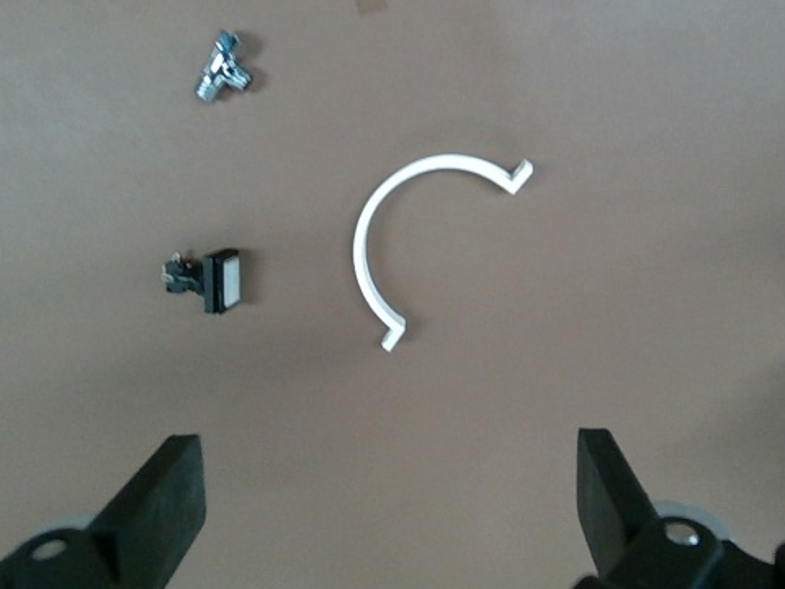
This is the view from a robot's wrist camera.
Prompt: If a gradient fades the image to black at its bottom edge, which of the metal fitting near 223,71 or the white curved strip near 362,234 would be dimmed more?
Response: the white curved strip

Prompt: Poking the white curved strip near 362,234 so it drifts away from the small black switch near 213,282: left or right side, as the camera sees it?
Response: left

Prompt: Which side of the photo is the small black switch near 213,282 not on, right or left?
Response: right

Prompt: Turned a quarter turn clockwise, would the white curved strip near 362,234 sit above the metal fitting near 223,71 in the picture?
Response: no

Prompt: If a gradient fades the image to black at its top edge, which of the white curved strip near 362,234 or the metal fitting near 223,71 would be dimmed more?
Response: the metal fitting

